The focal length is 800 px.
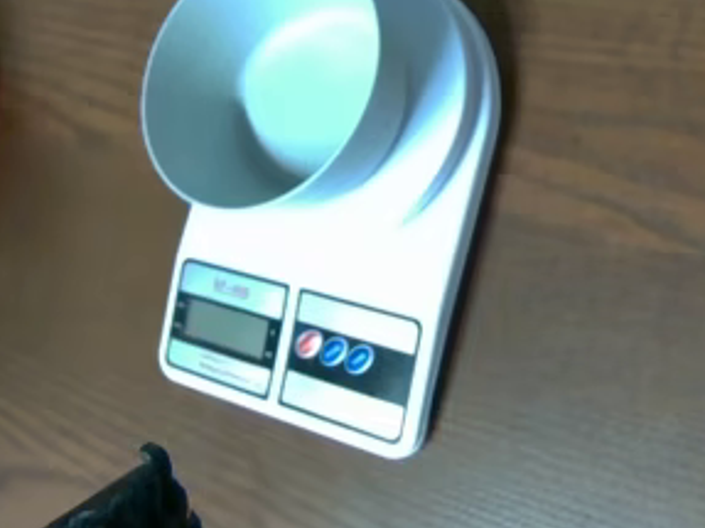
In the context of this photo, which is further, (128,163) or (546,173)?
(128,163)

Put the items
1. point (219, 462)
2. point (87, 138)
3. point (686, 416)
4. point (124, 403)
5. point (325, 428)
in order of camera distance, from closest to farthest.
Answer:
point (686, 416)
point (325, 428)
point (219, 462)
point (124, 403)
point (87, 138)

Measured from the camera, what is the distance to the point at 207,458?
1.400 ft

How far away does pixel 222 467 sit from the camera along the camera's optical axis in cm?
42.1

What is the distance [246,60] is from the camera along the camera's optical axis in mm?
392

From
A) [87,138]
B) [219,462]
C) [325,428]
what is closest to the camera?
[325,428]

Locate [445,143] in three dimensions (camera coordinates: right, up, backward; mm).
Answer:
(40, 51, -338)

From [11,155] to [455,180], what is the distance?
0.33 meters

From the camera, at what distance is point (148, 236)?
0.47 meters

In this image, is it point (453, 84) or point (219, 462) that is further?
point (219, 462)

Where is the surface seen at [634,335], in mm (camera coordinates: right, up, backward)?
(117, -30, -319)

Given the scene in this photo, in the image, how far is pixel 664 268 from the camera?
316 mm

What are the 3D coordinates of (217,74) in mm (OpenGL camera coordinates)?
(-61, 89, -389)

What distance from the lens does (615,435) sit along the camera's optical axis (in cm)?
31.8

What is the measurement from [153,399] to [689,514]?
0.28 meters

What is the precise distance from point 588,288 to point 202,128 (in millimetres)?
189

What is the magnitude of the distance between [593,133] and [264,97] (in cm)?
15.7

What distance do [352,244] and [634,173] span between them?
13.1 centimetres

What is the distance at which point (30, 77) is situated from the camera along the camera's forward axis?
0.55m

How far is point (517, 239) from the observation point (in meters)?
0.35

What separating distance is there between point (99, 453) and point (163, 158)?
0.620 feet

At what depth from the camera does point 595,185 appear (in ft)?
1.11

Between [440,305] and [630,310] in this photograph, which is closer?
[630,310]
